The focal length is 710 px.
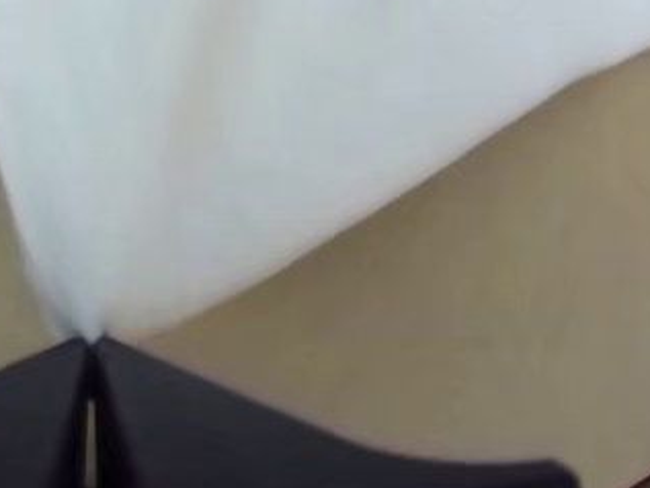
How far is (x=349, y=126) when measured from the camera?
253 mm

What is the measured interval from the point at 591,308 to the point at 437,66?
13.6 cm

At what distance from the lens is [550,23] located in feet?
0.936

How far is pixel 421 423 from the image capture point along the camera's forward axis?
28.5 centimetres

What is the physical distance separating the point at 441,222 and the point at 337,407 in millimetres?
80

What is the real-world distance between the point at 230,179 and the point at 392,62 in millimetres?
75

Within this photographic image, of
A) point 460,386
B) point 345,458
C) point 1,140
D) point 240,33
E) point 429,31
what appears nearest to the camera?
point 345,458

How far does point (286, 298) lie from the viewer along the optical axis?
0.834ft

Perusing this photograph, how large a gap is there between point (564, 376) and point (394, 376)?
0.307 ft

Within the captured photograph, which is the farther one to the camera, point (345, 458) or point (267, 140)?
point (267, 140)

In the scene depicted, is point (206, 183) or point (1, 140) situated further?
point (206, 183)

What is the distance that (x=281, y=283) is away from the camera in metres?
0.253

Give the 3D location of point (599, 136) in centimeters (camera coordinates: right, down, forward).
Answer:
(12.8, -4.4, 30.5)

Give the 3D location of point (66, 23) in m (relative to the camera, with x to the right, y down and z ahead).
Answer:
(-0.082, -0.072, 0.211)

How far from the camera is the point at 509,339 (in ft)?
0.973

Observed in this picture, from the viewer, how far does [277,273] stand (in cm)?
25.2

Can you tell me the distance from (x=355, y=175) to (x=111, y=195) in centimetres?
8.8

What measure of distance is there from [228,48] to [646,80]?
211 mm

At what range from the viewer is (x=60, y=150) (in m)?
0.216

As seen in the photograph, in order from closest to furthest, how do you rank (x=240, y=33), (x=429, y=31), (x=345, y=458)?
1. (x=345, y=458)
2. (x=240, y=33)
3. (x=429, y=31)

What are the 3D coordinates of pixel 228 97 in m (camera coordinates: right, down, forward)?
(-0.032, -0.049, 0.234)

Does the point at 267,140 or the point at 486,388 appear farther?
the point at 486,388

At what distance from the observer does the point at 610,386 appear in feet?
1.075
